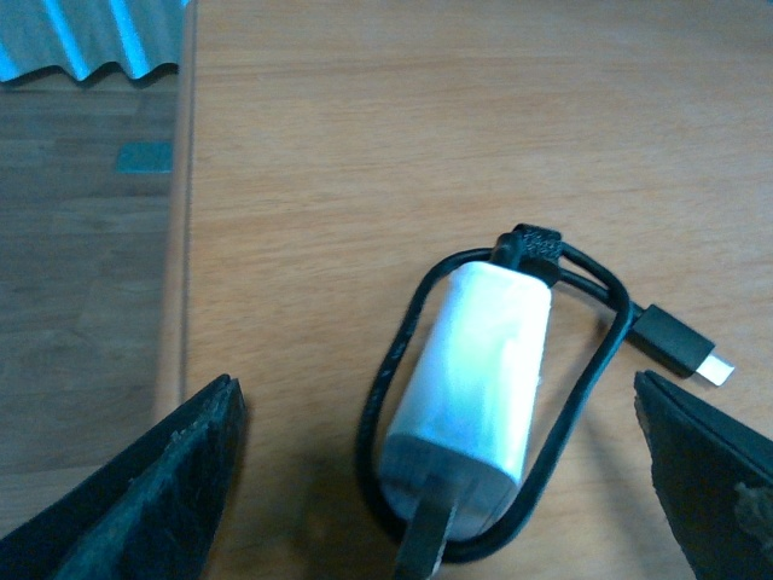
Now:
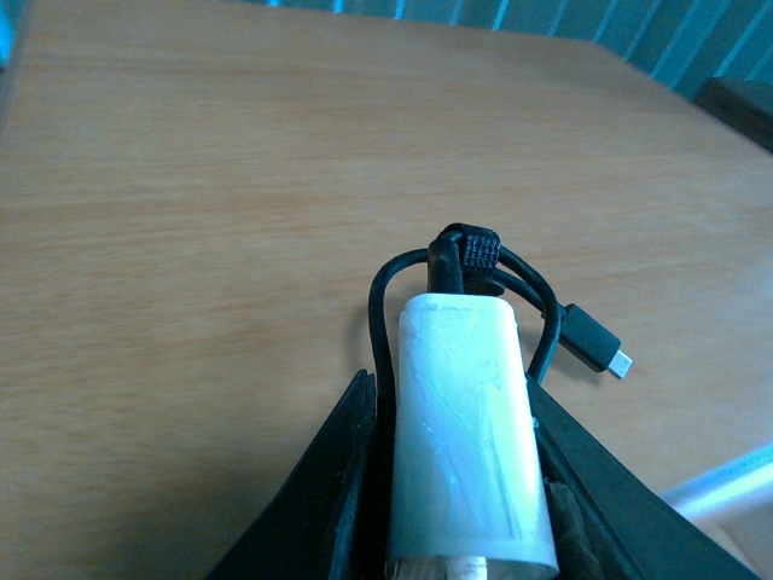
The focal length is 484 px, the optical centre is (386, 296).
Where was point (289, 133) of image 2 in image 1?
[457, 129]
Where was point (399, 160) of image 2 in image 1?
[577, 153]
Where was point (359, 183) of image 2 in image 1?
[541, 181]
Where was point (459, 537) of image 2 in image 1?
moved
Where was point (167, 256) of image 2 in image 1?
[367, 268]
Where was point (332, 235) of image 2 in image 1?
hidden
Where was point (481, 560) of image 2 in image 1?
moved
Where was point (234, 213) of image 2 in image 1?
[423, 219]
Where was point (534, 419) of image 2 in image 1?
on the gripper
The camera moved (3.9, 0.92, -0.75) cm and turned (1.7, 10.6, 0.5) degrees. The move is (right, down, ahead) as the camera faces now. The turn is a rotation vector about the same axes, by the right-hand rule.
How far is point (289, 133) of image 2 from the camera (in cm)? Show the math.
Match in image 1: (457, 129)
Lens distortion: small
With the camera's turn undone = (457, 129) rotated by (-1.7, -10.6, -0.5) degrees = (365, 146)
Disparity in x = 365 - 289 = 76 px
Pixels from centre = 365 - 386 = -21 px
Depth = (focal length × move right - pixels from centre × move ahead) / disparity = (484 × 3.9 - (-21) × (-0.75)) / 76 = (1887.6 - 15.75) / 76 = 1871.85 / 76 = 24.6 cm
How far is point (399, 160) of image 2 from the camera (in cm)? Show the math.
Match in image 1: (577, 153)
Lens distortion: small
With the camera's turn undone = (577, 153) rotated by (-1.7, -10.6, -0.5) degrees = (477, 174)
Disparity in x = 477 - 399 = 78 px
Pixels from centre = 477 - 386 = 91 px
Depth = (focal length × move right - pixels from centre × move ahead) / disparity = (484 × 3.9 - 91 × (-0.75)) / 78 = (1887.6 - (-68.25)) / 78 = 1955.85 / 78 = 25.1 cm
